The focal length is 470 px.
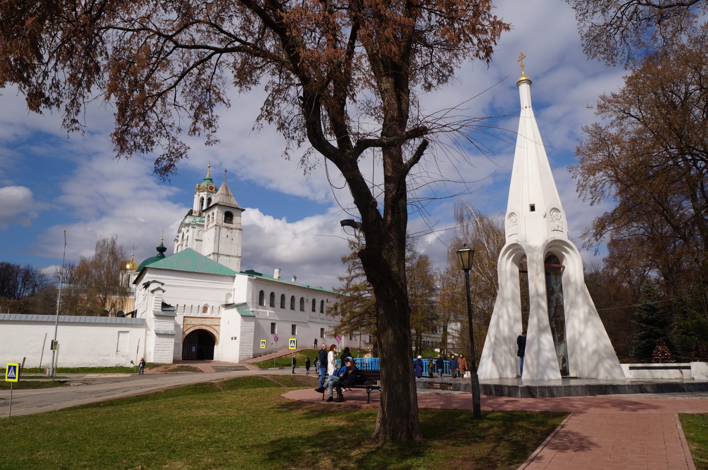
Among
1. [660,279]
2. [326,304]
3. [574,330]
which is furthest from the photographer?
[326,304]

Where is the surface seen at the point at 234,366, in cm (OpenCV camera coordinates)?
(-1012, 1115, 4028)

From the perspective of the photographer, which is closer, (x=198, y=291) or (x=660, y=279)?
(x=660, y=279)

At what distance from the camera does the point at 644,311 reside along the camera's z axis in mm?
30453

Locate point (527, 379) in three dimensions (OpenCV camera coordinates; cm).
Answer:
(535, 447, 1466)

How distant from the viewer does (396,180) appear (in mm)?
7344

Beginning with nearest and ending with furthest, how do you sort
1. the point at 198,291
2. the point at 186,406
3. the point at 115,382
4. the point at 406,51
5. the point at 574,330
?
1. the point at 406,51
2. the point at 186,406
3. the point at 574,330
4. the point at 115,382
5. the point at 198,291

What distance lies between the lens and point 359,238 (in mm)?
6660

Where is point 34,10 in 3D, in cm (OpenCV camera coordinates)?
(-414, -291, 616)

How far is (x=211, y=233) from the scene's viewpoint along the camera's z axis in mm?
66875

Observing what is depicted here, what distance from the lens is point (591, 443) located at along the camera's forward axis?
6.84 metres

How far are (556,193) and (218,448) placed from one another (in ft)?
46.0

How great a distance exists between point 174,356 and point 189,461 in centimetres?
4111

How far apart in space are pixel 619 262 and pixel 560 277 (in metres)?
5.63

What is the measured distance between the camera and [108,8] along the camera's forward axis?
23.5ft

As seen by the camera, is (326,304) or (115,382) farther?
(326,304)

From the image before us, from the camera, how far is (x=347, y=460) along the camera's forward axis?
20.4ft

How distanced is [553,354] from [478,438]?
28.4 ft

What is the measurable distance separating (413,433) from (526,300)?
22245 mm

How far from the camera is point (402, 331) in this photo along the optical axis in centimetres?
707

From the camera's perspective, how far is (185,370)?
3606cm

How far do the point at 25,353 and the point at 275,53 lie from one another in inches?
1365
